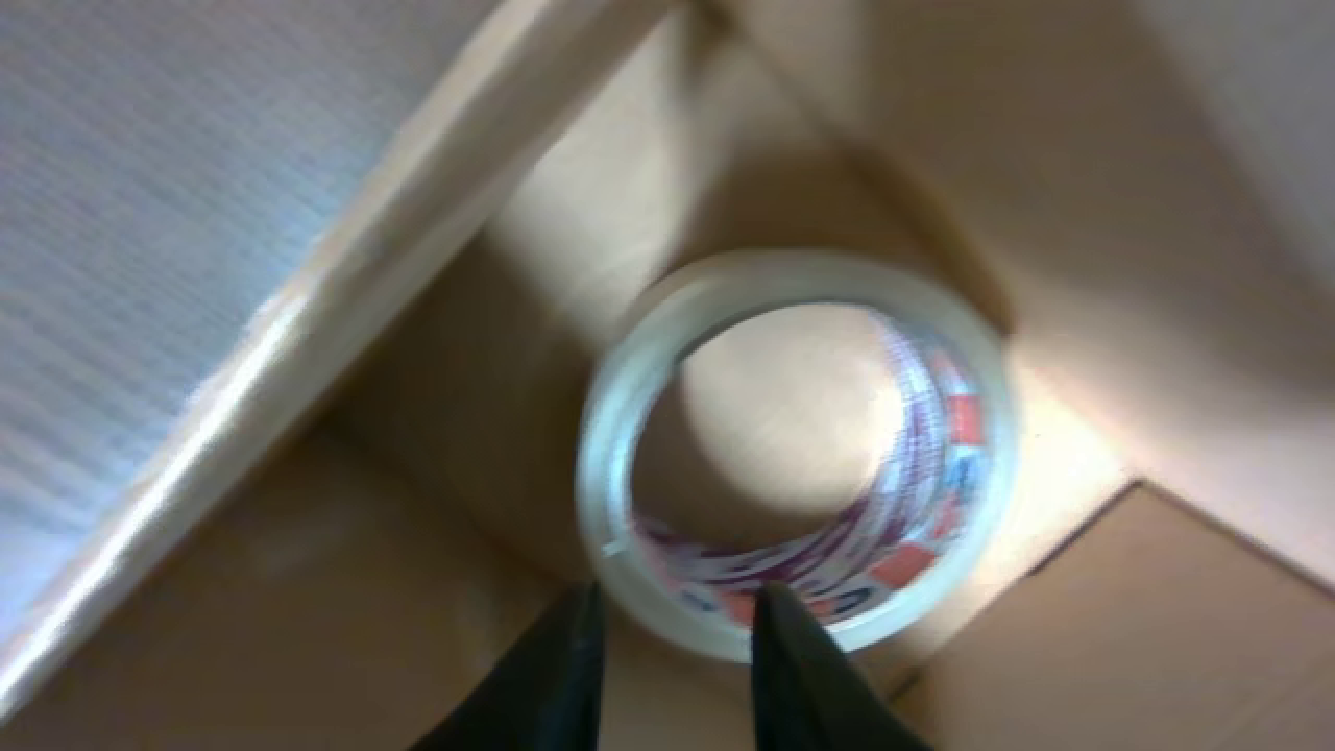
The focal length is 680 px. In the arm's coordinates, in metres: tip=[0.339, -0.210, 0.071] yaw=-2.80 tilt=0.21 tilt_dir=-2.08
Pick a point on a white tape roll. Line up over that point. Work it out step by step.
White tape roll: pixel (872, 570)
Where the gripper would land: (632, 471)
Offset right in the image ~ 0.059 m
Offset up in the image ~ -0.034 m
Image right, in the arm's axes = (cos(yaw), sin(yaw)) = (cos(-2.80), sin(-2.80)) = (-0.942, -0.335)
Image up, in the arm's axes = (-sin(yaw), cos(yaw)) = (0.335, -0.942)
Move = offset right * image right + offset up * image up = 0.059 * (-0.942, -0.335) + (-0.034) * (0.335, -0.942) = (-0.067, 0.012) m
Target = tip + move = (0.339, -0.210) + (-0.067, 0.012) = (0.272, -0.198) m
Length of the move = sqrt((-0.067)**2 + 0.012**2) = 0.068 m
Lined up already (within 0.02 m)? 0.068 >= 0.02, so no
